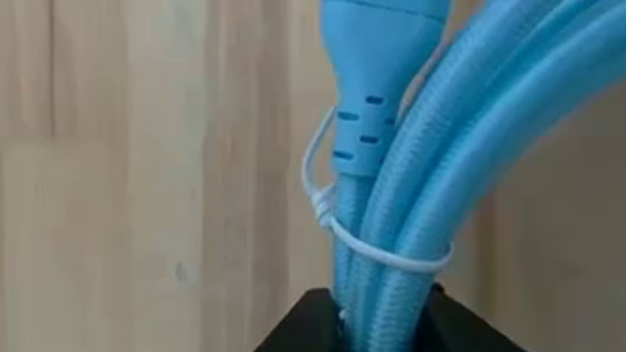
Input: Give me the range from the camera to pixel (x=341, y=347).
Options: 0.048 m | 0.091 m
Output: 0.091 m
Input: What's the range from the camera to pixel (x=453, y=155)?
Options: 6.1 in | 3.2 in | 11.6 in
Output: 3.2 in
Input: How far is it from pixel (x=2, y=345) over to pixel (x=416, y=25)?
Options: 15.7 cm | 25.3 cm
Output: 15.7 cm
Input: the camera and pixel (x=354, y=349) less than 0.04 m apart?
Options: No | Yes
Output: No
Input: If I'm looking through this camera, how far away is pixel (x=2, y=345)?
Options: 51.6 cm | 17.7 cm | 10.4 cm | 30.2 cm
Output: 17.7 cm
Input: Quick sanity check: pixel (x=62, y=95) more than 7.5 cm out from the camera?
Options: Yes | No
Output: Yes
